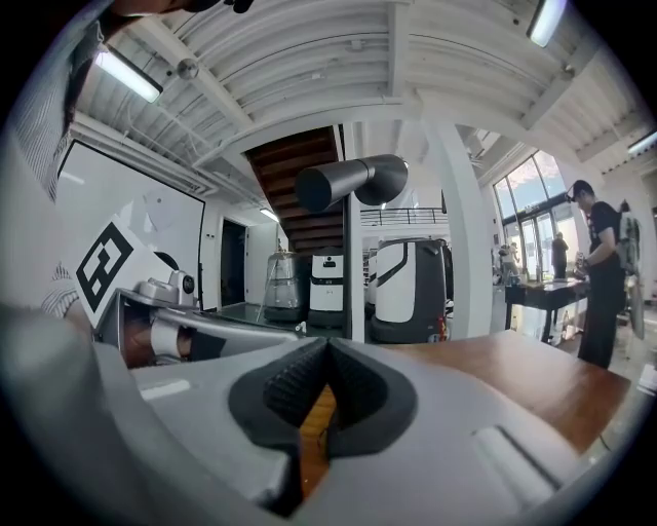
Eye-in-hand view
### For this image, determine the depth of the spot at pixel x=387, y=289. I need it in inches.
about 57.8 in

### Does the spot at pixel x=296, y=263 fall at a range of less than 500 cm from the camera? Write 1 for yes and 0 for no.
1

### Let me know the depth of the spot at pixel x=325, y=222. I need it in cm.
about 272.9 cm

